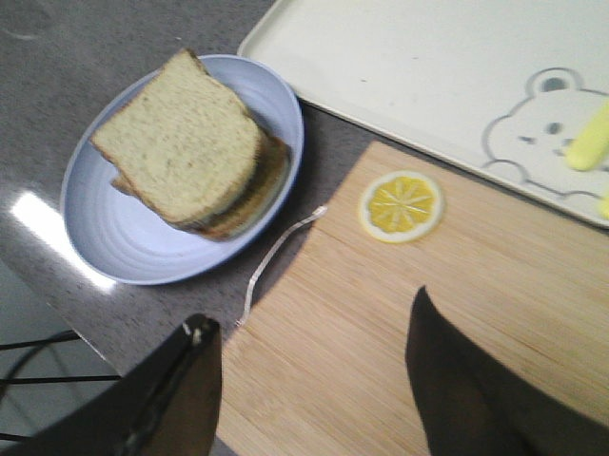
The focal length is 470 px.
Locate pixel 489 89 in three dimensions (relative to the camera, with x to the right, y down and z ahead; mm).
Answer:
(147, -100, 370)

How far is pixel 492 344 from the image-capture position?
0.283 metres

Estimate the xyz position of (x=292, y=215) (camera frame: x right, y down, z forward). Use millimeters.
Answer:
(-7, -1, 377)

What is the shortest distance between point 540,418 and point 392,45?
1.296 feet

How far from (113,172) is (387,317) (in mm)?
294

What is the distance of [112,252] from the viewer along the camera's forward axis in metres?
0.405

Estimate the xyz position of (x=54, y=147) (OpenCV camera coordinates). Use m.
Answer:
(-0.258, -0.073, 0.494)

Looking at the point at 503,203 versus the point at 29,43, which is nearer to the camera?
the point at 503,203

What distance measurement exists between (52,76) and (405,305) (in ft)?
1.574

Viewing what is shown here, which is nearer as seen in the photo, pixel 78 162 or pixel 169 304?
pixel 169 304

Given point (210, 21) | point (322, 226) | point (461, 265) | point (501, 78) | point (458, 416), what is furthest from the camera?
point (210, 21)

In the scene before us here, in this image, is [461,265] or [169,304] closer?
[461,265]

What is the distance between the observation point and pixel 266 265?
36.4cm

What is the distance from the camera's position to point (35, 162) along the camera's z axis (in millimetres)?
493

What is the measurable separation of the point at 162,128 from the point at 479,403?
0.349 meters

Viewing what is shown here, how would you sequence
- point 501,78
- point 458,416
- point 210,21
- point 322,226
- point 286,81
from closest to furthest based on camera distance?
point 458,416
point 322,226
point 501,78
point 286,81
point 210,21

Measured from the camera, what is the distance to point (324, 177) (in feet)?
1.257

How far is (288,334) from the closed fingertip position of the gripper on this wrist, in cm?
21.0

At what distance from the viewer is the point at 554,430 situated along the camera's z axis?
0.210 ft

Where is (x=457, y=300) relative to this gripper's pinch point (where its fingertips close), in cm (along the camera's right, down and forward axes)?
(9.6, 2.1, 18.2)

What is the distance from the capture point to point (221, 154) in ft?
1.153

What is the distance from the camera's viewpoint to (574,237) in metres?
0.294

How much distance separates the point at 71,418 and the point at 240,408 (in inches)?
10.11

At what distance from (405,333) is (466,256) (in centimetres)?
6.4

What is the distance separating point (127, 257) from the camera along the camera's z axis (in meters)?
0.401

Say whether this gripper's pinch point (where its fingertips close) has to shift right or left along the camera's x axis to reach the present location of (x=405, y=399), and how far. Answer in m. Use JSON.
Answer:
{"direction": "right", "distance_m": 0.060}

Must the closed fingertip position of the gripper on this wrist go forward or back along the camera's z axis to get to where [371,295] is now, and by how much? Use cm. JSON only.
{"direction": "forward", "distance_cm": 19.9}
